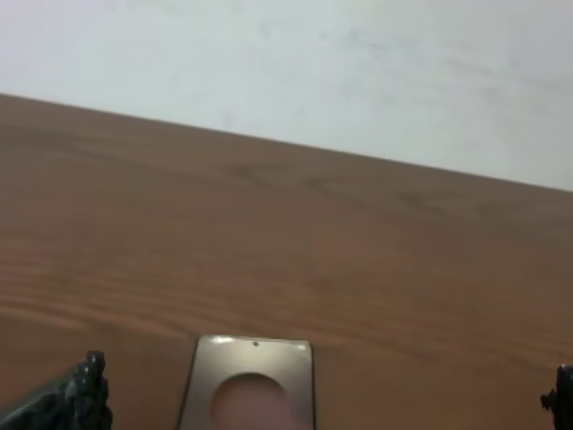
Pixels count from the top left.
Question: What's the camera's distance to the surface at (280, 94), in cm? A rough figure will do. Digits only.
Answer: 59

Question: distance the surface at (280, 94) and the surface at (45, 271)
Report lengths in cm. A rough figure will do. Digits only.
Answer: 34

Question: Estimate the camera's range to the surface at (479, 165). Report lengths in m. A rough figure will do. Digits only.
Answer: 0.64

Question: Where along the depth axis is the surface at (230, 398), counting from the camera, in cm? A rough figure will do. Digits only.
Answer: 29

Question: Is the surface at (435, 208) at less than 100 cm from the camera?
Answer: yes

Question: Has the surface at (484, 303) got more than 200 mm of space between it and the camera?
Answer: yes

